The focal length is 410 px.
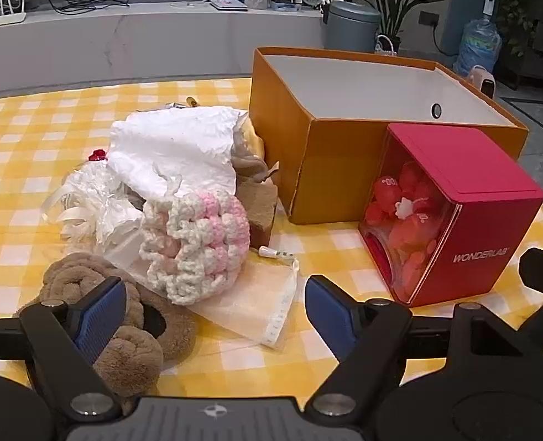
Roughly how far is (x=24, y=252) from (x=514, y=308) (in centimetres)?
44.5

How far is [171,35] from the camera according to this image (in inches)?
60.48

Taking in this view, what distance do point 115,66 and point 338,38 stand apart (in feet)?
3.116

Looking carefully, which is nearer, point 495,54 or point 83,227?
point 83,227

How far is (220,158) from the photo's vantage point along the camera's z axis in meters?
0.319

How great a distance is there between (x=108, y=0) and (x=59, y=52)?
353 mm

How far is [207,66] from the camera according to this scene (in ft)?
5.507

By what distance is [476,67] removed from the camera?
5.564 feet

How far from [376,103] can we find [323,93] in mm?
84

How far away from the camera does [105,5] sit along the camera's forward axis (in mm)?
1509

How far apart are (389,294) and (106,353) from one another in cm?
23.1

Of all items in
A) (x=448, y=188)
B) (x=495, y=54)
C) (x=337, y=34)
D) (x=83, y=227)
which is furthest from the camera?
(x=495, y=54)

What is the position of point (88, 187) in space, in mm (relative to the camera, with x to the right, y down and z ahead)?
(-152, -26, 319)

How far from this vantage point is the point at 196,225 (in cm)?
27.5

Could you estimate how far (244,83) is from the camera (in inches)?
25.35

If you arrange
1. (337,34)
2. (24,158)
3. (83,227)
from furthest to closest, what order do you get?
(337,34) → (24,158) → (83,227)

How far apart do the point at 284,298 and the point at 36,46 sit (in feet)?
5.269

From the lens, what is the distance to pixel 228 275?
0.305 m

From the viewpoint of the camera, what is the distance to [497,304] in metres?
0.337

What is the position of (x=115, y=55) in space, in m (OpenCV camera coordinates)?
(-0.632, -0.677, 1.510)

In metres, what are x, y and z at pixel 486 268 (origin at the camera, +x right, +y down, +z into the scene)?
(0.185, 0.044, 0.319)

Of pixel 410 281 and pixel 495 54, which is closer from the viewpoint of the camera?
pixel 410 281
